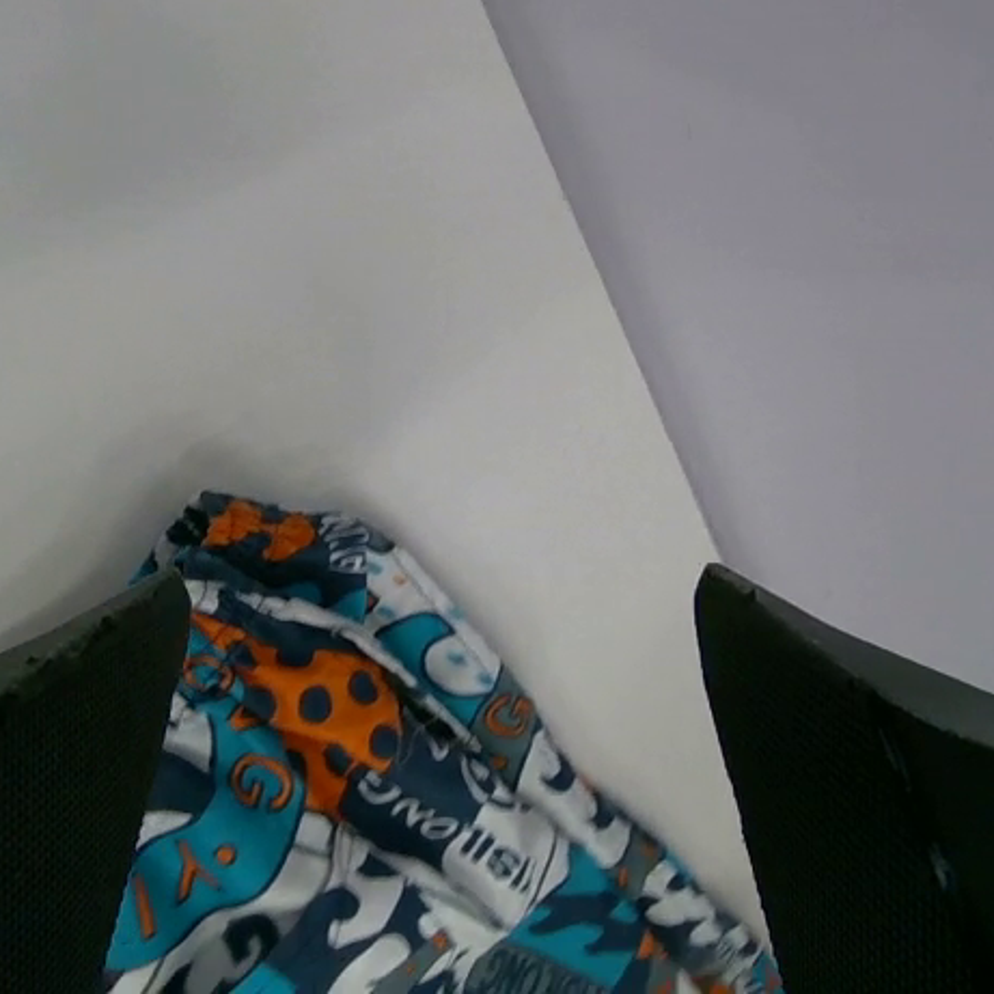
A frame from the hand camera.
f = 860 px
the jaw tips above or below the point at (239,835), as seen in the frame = above
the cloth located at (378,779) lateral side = left
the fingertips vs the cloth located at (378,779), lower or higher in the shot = higher
